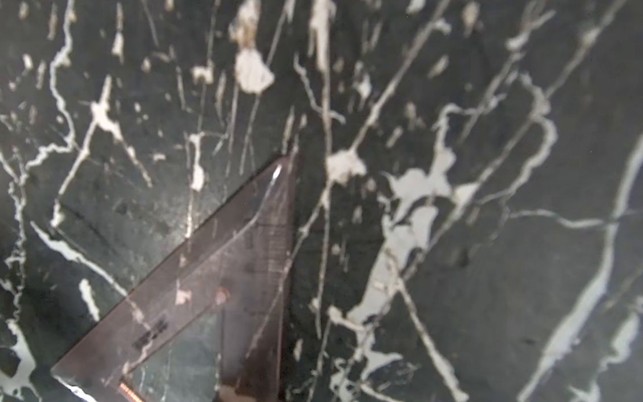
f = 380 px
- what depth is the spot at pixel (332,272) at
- roughly 2.9 inches
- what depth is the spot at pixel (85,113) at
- roughly 2.5 inches
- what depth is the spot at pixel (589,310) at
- roughly 3.0 inches
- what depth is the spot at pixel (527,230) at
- roughly 2.8 inches
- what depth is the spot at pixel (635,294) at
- roughly 2.9 inches
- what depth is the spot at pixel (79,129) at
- roughly 2.6 inches
